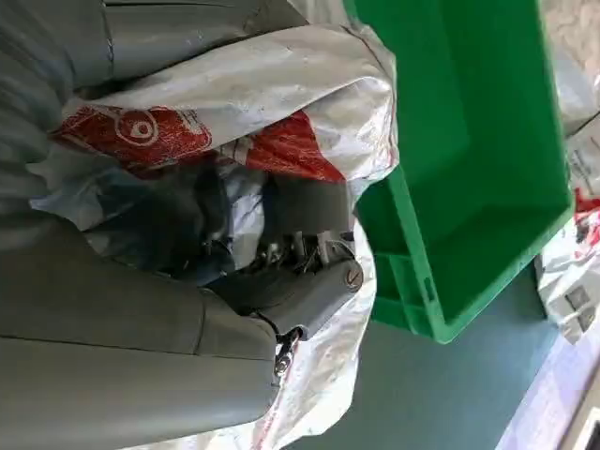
Give an estimate of the distance between the spot at pixel (583,240) and the spot at pixel (467,129). (Unit: m) Just the number. 0.233
how far away is the spot at pixel (484,203) from the camera in this shot
(Unit: m) Just the number. 0.462
If I drew a straight line from the spot at pixel (402,105) to the spot at pixel (382,313), how long would it be? (Unit: m) Just the number. 0.195
What depth would a depth sensor at the camera report for the spot at pixel (584,221)? (Unit: m) Just the number. 0.488
Who is nearer to the camera, the spot at pixel (402,105) or the spot at pixel (583,240)? spot at pixel (402,105)
